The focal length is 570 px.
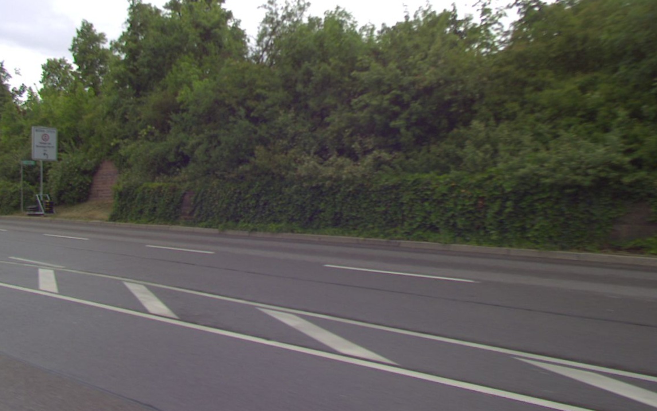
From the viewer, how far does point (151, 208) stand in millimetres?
20916

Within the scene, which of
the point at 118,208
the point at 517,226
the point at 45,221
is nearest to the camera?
the point at 517,226

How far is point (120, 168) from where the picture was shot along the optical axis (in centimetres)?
2687

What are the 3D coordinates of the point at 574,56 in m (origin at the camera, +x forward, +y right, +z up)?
(13.36, 5.50, 3.26)

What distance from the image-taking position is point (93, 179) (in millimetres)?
28329

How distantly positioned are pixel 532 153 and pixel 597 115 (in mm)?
1516

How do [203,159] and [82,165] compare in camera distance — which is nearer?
[203,159]

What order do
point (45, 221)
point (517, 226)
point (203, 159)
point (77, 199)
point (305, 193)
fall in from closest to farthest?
point (517, 226)
point (305, 193)
point (203, 159)
point (45, 221)
point (77, 199)

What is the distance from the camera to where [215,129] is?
20.6 metres

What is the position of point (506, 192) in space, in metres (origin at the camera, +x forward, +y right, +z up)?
(12.58, 3.75, 0.29)

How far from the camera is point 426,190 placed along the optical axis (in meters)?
13.9

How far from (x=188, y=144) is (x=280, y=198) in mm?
5764

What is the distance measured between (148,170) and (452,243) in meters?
15.3

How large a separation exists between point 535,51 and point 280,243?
7.72 meters

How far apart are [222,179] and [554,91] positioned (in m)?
11.0

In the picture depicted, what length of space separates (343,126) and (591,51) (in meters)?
6.47

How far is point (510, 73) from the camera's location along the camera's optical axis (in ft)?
45.5

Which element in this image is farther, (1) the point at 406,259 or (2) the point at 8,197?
(2) the point at 8,197

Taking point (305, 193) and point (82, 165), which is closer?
point (305, 193)

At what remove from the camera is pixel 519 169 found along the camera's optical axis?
1263 cm

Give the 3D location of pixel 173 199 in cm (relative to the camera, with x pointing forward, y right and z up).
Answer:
(2032, -562, 20)

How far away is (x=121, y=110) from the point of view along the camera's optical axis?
28.6 metres

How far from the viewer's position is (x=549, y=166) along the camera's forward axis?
467 inches
